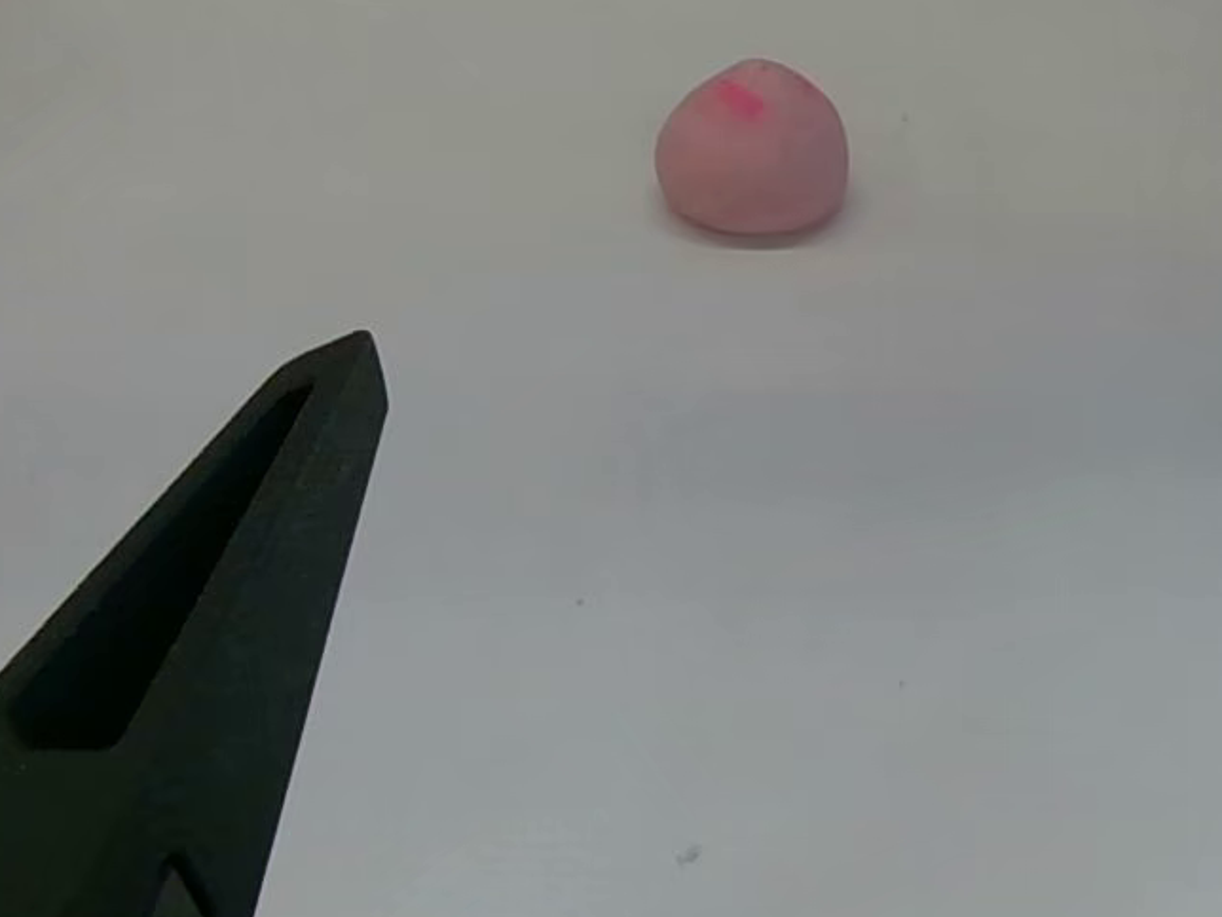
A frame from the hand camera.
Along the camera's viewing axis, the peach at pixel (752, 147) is 39.4 cm out.
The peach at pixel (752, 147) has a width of 6.5 cm.
